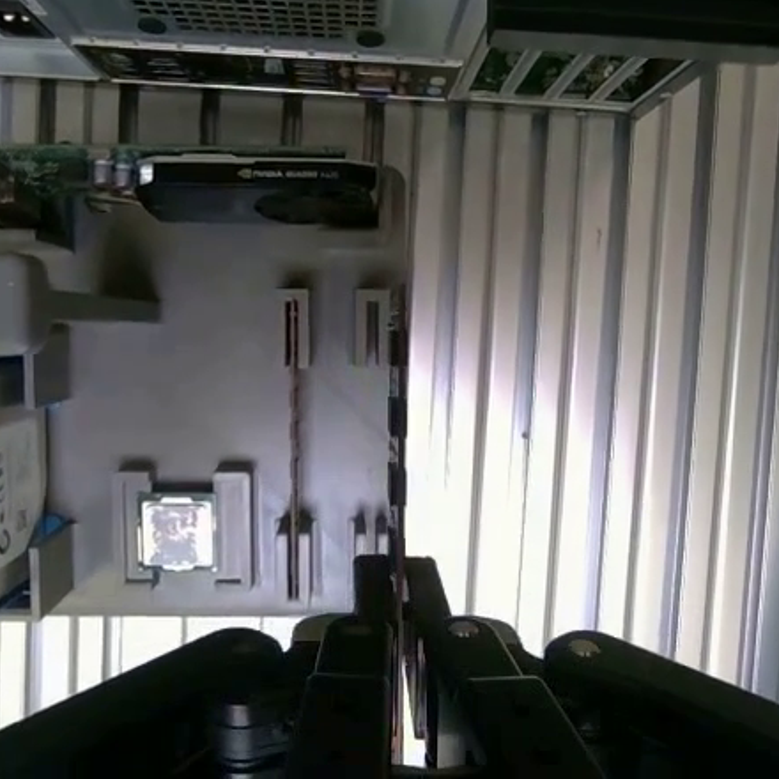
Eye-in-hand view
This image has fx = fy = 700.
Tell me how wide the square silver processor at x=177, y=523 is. around 36 mm
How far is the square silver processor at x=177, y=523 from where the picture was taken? around 325 mm
